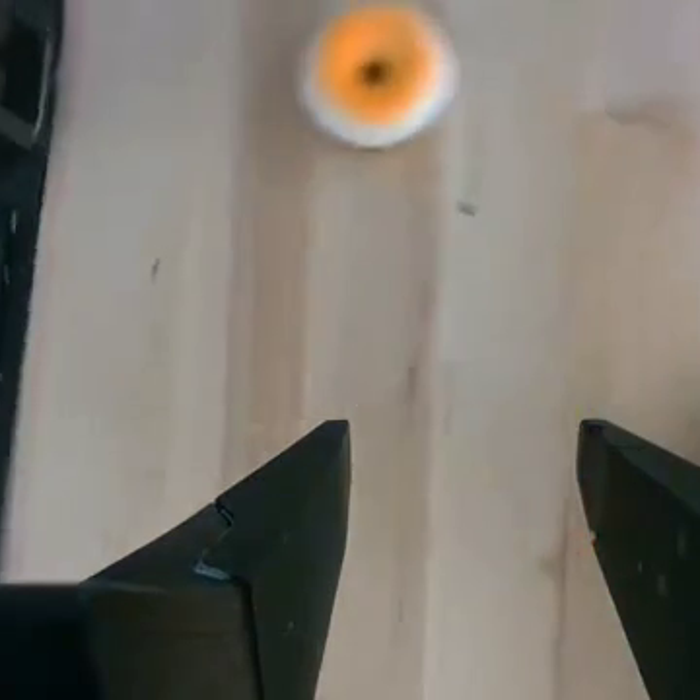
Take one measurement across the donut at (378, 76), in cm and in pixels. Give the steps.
Actual span ≈ 5.2 cm
Edge pixels: (307, 110), (446, 41)
Span in the image = √((446 − 307)² + (110 − 41)²) = 155 px
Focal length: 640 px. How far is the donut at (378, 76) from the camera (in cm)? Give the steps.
Distance = focal length × actual span ÷ span in the image = 640 × 5.2 ÷ 155 = 21.5 cm
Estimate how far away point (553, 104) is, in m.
0.23
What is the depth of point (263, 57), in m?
0.23
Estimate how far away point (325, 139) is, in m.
0.23
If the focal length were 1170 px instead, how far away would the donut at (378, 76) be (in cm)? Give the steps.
Distance = focal length × actual span ÷ span in the image = 1170 × 5.2 ÷ 155 = 39.3 cm
